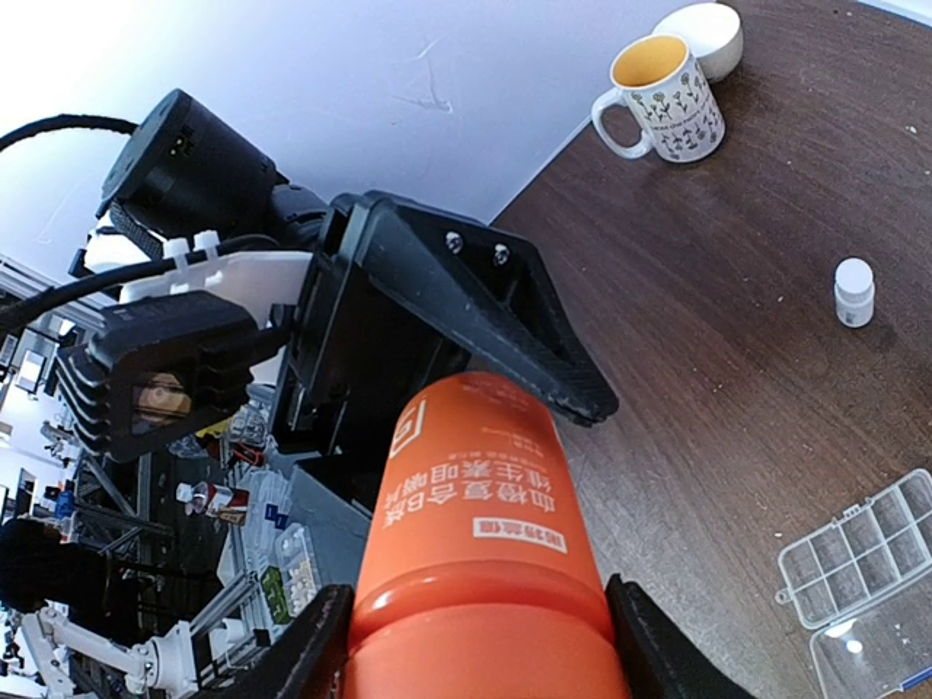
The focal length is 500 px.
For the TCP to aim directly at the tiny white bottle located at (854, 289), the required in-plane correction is 0.267 m right and 0.013 m up.
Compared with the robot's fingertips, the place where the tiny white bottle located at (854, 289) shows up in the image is higher.
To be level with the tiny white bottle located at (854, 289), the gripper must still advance 0.207 m.
